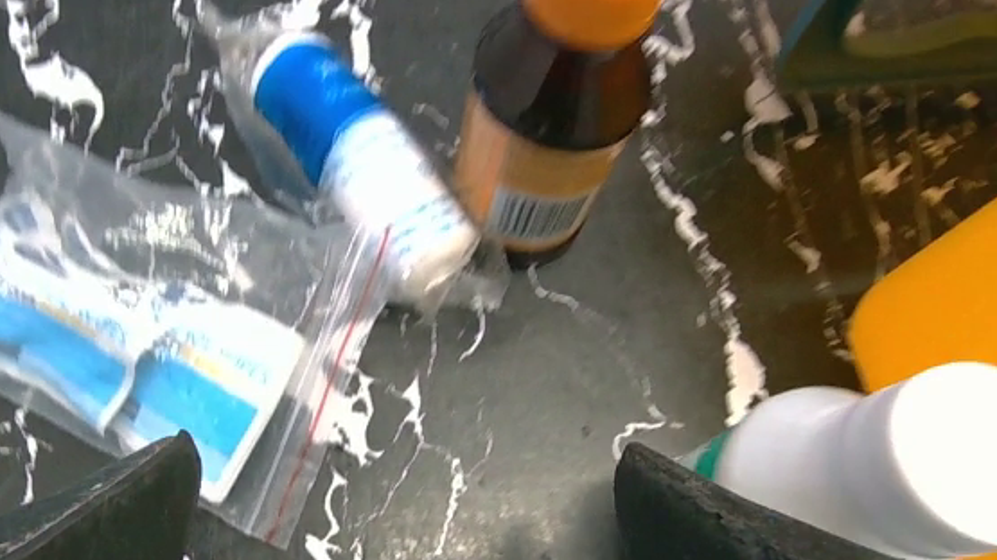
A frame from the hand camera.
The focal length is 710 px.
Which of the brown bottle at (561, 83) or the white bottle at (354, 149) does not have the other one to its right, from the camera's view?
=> The brown bottle
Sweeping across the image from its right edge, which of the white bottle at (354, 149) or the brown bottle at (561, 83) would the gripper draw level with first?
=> The brown bottle
